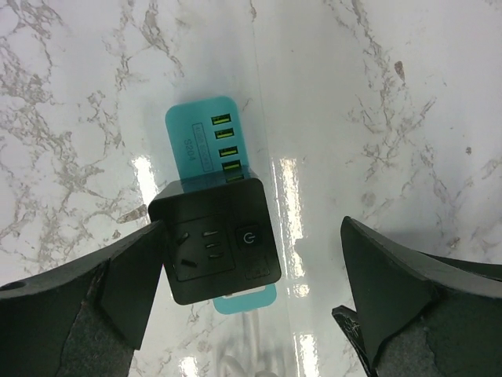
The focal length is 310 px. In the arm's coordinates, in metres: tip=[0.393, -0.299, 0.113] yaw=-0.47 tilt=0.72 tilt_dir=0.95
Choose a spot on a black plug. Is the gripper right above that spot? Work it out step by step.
Black plug: pixel (222, 253)
Where the gripper would land: (250, 223)
Offset right in the image ~ -0.014 m
Offset up in the image ~ -0.015 m
Image right, in the arm's axes = (cos(yaw), sin(yaw)) = (cos(-0.47), sin(-0.47)) = (0.892, -0.453)
Image up, in the arm's axes = (-sin(yaw), cos(yaw)) = (0.453, 0.892)
Move = offset right * image right + offset up * image up = -0.014 * (0.892, -0.453) + (-0.015) * (0.453, 0.892) = (-0.019, -0.007) m
New position = tip + move = (0.393, -0.299) + (-0.019, -0.007) = (0.374, -0.306) m
Length of the move = sqrt((-0.019)**2 + (-0.007)**2) = 0.02025 m
Lined up (within 0.02 m)? 0.02025 >= 0.02, so no
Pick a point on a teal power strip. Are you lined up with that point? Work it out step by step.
Teal power strip: pixel (206, 137)
Where the gripper would land: (250, 223)
Offset right in the image ~ -0.022 m
Offset up in the image ~ 0.044 m
Image right, in the arm's axes = (cos(yaw), sin(yaw)) = (cos(-0.47), sin(-0.47)) = (0.892, -0.453)
Image up, in the arm's axes = (-sin(yaw), cos(yaw)) = (0.453, 0.892)
Move = offset right * image right + offset up * image up = -0.022 * (0.892, -0.453) + 0.044 * (0.453, 0.892) = (0.000, 0.049) m
New position = tip + move = (0.393, -0.299) + (0.000, 0.049) = (0.393, -0.250) m
Length of the move = sqrt(0.000**2 + 0.049**2) = 0.049 m
Lined up (within 0.02 m)? 0.049 >= 0.02, so no
